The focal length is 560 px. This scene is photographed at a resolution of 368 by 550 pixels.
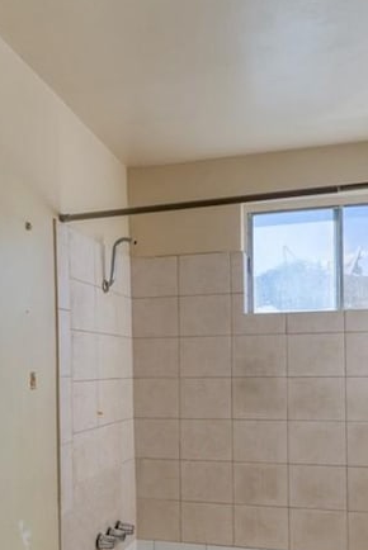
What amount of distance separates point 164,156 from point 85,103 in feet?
2.18

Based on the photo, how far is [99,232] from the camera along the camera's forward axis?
2501 mm

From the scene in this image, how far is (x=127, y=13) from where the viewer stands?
5.54ft

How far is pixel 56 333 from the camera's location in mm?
1960

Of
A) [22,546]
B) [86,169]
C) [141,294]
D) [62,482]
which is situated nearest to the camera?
[22,546]

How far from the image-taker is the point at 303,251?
111 inches

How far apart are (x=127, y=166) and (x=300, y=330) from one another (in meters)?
1.20

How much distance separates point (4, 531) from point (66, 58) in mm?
1510

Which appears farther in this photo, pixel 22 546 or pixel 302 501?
pixel 302 501

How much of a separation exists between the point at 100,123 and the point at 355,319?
142cm

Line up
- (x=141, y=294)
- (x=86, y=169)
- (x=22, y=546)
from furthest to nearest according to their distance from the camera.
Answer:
(x=141, y=294) → (x=86, y=169) → (x=22, y=546)

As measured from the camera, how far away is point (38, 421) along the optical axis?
70.0 inches

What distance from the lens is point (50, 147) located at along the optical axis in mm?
2062

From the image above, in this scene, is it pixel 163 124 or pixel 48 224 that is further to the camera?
pixel 163 124

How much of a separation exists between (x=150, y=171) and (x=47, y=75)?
994 millimetres

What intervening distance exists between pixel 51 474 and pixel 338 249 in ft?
5.71

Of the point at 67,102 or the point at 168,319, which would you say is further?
the point at 168,319

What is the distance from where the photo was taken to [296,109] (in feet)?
7.79

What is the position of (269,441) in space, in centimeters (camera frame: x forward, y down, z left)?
(262, 81, -41)

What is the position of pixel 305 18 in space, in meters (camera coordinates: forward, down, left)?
(1.77, -0.72, -0.34)

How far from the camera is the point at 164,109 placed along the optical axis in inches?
90.9

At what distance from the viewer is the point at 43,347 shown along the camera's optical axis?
186cm

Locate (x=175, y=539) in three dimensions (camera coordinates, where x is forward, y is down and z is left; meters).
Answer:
(2.62, 1.32, 0.04)
